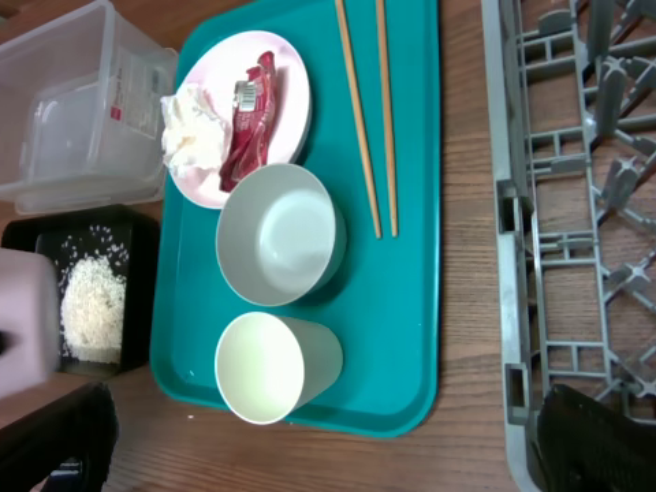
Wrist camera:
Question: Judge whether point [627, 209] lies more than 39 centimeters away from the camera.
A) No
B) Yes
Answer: A

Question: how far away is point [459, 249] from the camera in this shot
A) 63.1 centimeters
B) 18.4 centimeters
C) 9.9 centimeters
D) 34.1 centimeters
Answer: D

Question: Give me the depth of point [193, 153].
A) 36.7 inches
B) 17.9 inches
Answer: B

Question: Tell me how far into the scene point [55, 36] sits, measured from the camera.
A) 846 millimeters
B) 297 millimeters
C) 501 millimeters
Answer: C

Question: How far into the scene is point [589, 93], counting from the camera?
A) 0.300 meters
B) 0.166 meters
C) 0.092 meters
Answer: A

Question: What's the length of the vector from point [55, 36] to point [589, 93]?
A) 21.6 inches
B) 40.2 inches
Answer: A

